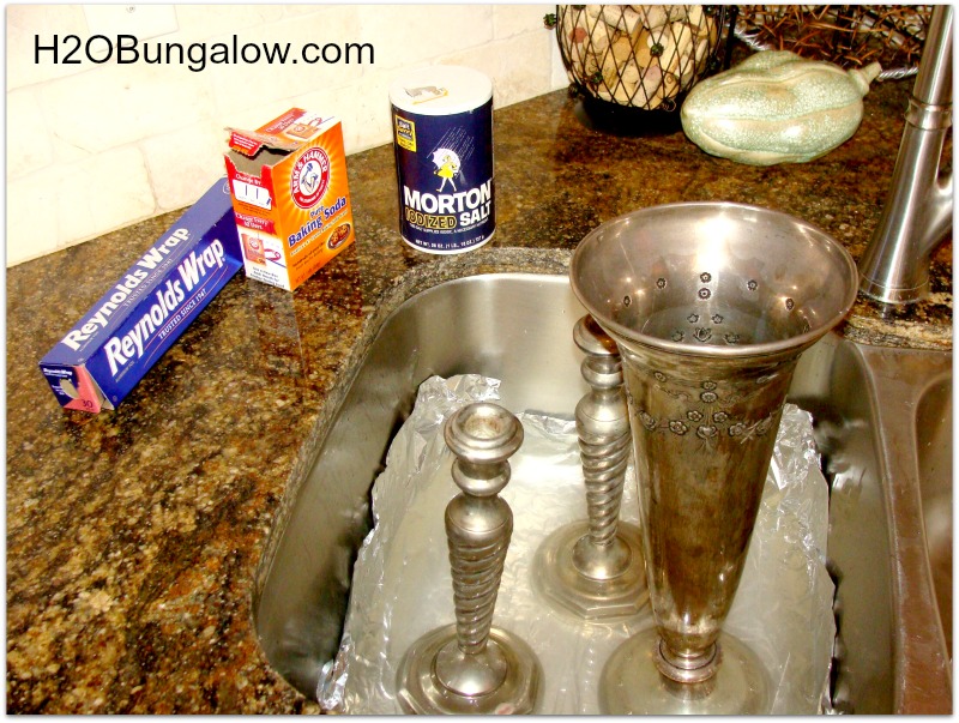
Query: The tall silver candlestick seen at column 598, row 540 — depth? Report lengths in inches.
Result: 39.5 inches
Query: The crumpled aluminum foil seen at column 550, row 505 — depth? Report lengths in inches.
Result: 42.8 inches
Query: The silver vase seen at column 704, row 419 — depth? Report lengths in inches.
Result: 30.2 inches
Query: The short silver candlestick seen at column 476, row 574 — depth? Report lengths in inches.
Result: 32.4 inches
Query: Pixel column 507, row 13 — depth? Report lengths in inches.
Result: 47.7 inches
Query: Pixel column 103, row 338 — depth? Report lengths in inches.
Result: 36.8 inches
